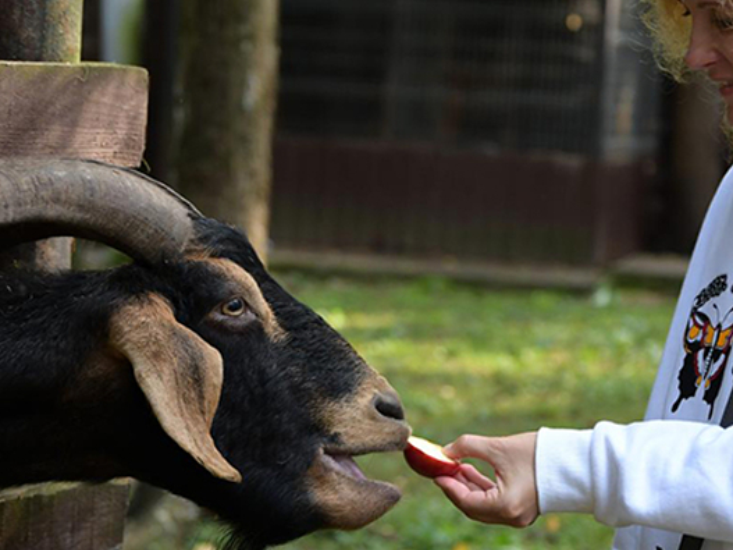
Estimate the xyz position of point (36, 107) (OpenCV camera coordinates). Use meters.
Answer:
(-0.55, -0.28, 2.70)

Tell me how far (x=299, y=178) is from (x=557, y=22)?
267cm

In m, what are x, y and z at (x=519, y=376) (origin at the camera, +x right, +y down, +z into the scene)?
(0.90, 0.60, 9.54)

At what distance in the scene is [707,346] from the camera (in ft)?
8.14

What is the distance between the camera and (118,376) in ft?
8.76

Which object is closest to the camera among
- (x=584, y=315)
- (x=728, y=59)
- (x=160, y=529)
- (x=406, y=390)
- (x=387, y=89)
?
(x=728, y=59)

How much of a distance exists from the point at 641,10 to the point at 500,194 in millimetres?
10668

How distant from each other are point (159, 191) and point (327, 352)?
40 cm

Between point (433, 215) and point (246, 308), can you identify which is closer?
point (246, 308)

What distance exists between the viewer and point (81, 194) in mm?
2575

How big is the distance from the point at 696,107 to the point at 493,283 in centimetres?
331

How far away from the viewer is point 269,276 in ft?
9.62

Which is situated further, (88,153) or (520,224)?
(520,224)

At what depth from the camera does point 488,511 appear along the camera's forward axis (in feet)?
7.89

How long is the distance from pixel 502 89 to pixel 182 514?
8.49m

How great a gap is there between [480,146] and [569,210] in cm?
104

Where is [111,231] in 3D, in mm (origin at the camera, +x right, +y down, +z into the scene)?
(-418, -71, 2651)

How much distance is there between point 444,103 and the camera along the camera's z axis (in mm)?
14235

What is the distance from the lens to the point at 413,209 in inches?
558

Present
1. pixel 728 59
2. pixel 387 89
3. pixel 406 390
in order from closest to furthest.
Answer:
pixel 728 59 < pixel 406 390 < pixel 387 89

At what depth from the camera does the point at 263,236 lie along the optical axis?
634 centimetres

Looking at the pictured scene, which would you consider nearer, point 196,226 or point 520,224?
point 196,226

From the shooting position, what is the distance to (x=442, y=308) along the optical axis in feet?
39.8
